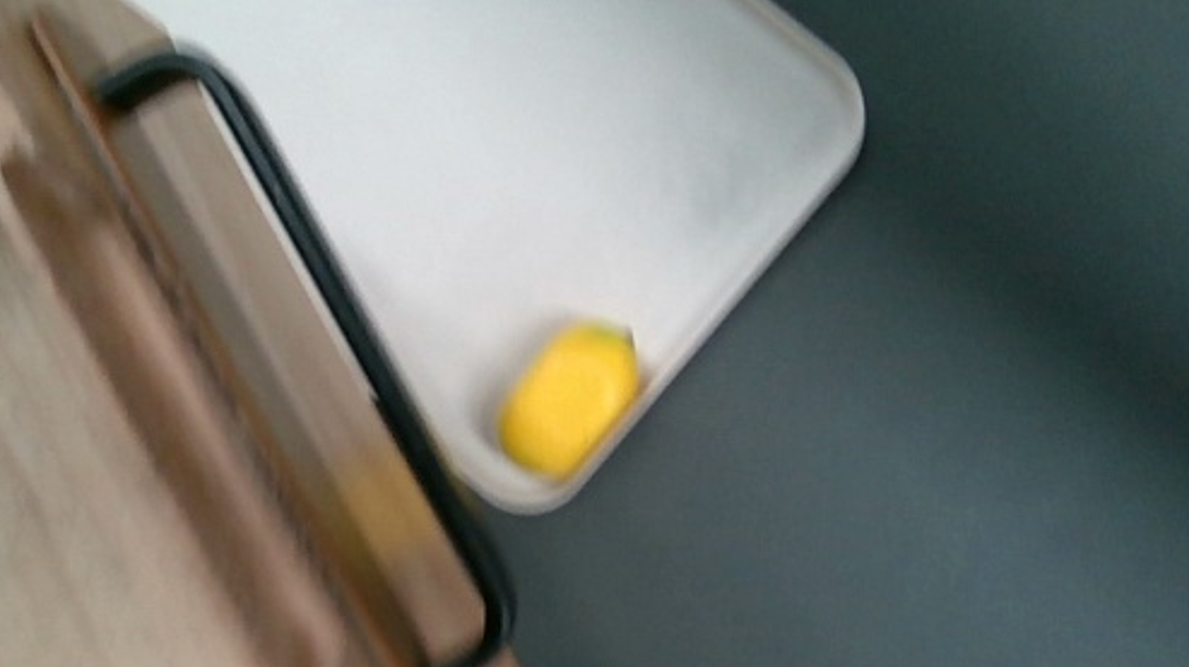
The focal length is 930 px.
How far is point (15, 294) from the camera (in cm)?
28.9
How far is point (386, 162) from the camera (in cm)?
47.0
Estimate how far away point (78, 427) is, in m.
0.292
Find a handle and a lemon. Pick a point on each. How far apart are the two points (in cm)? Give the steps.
Handle: pixel (160, 71), depth ~ 19.9 cm
Lemon: pixel (576, 388), depth ~ 42.7 cm
Gap across the image ~ 12.3 cm
Depth gap = 42.7 - 19.9 = 22.8 cm
Distance = sqrt(gap across the image**2 + depth gap**2) = sqrt(12.3**2 + 22.8**2) = 25.9 cm
